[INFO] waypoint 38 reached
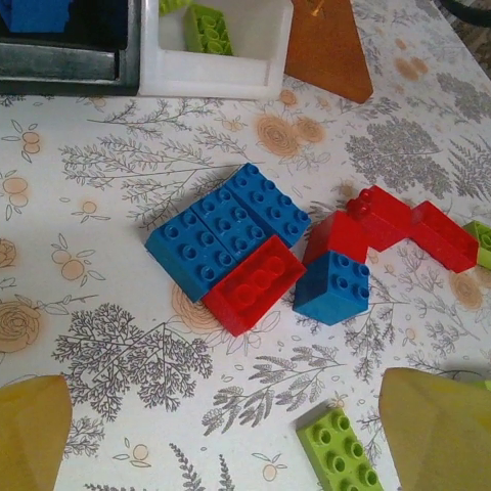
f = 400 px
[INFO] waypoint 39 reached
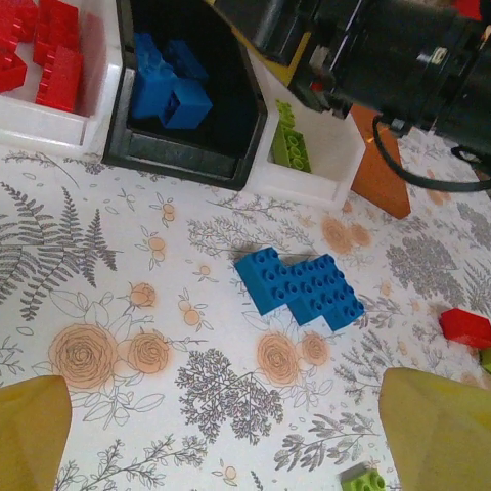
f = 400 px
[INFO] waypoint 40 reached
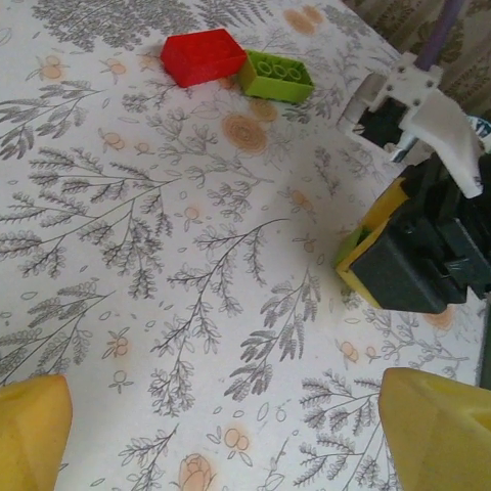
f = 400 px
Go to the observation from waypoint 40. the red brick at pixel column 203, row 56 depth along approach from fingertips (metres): 0.259
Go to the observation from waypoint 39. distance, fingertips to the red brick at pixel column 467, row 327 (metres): 0.437
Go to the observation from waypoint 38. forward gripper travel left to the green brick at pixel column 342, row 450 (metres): 0.087
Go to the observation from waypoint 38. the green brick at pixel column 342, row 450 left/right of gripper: right
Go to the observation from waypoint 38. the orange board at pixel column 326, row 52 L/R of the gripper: right
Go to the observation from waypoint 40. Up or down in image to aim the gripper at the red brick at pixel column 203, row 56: up
